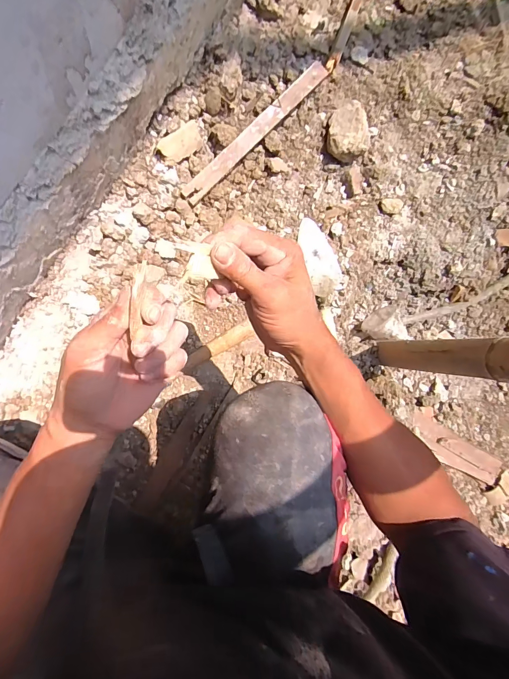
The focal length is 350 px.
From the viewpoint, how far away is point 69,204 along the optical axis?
504 millimetres

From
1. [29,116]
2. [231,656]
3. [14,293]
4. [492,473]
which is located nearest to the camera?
[231,656]

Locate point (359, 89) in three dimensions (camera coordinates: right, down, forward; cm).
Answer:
(21.9, -52.0, 71.9)

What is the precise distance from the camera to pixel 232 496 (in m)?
0.311

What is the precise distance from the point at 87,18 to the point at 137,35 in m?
0.091

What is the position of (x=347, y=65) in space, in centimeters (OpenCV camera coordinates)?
(18.7, -54.9, 69.1)

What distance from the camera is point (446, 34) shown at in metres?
0.710

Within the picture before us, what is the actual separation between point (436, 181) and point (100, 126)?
2.250 feet

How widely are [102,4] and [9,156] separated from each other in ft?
0.615

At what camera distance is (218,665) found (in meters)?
0.220

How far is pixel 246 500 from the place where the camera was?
0.991 ft

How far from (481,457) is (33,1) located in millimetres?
1038

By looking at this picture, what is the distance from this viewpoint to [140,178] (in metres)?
0.594

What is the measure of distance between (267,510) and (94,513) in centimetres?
22.5

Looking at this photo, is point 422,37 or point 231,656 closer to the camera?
point 231,656

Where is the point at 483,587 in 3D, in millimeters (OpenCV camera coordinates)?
(163, 176, 245)

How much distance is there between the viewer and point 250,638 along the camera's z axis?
9.61 inches

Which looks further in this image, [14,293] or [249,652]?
[14,293]

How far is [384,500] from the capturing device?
1.096 ft

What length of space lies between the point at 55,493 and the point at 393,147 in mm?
868

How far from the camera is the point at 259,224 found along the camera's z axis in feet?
2.244

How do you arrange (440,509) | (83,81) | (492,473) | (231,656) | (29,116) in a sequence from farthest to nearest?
1. (492,473)
2. (83,81)
3. (29,116)
4. (440,509)
5. (231,656)

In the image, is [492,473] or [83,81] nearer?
[83,81]
